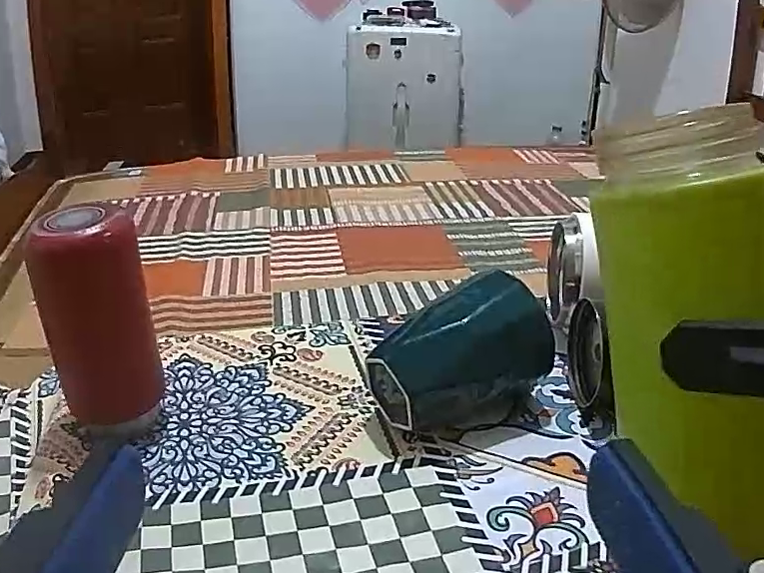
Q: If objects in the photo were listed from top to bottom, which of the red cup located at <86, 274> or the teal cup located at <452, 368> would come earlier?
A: the red cup
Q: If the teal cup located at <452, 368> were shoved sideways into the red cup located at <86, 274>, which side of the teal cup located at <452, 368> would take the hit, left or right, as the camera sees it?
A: left
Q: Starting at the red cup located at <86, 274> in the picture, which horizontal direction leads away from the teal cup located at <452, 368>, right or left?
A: left
